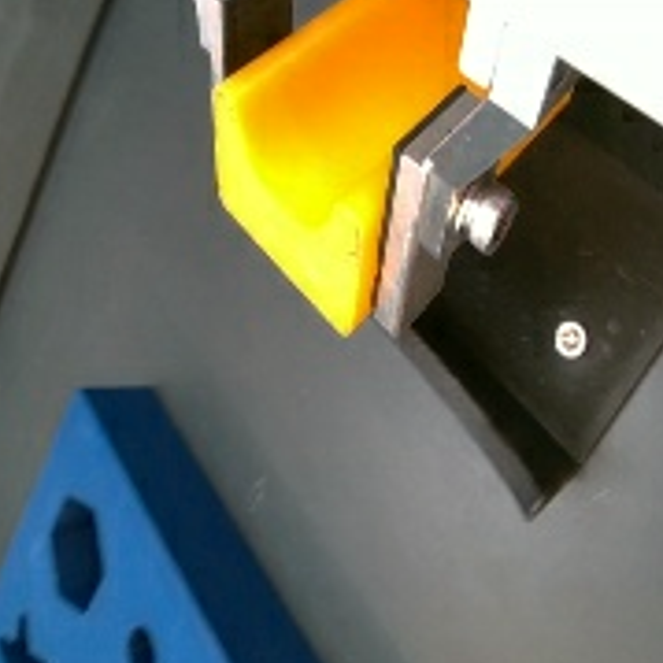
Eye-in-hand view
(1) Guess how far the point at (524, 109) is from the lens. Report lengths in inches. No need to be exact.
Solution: 4 inches
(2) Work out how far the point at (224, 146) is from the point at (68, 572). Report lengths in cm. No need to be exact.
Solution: 22 centimeters
